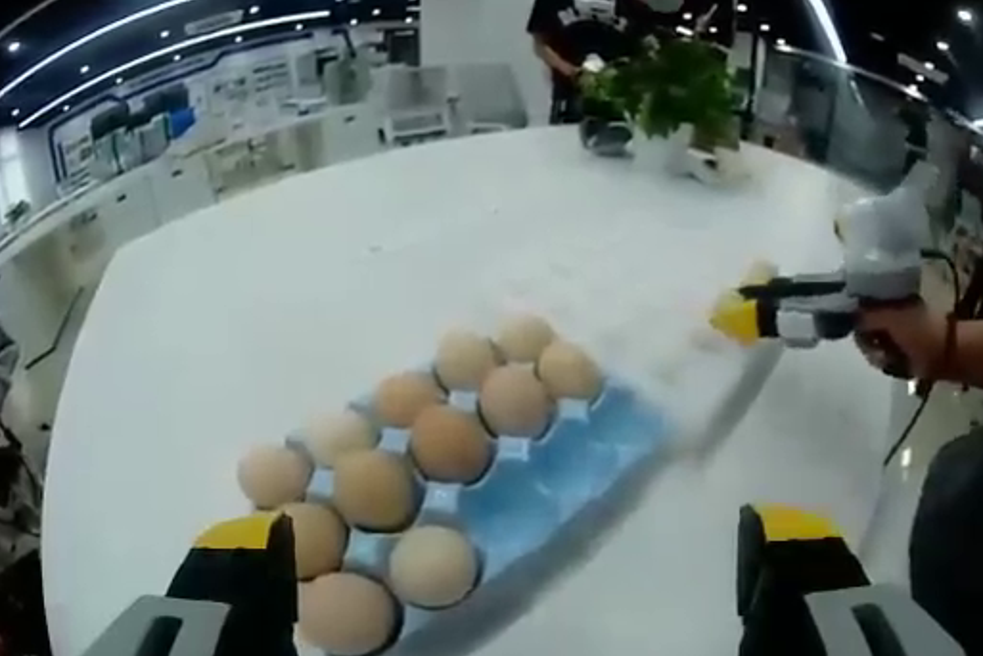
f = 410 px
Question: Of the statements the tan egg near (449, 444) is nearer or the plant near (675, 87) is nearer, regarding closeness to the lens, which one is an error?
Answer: the plant is nearer

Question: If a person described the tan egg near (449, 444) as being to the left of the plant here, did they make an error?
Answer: no

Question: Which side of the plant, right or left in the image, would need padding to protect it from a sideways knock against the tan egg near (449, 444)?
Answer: left

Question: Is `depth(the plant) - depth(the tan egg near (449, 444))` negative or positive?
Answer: positive

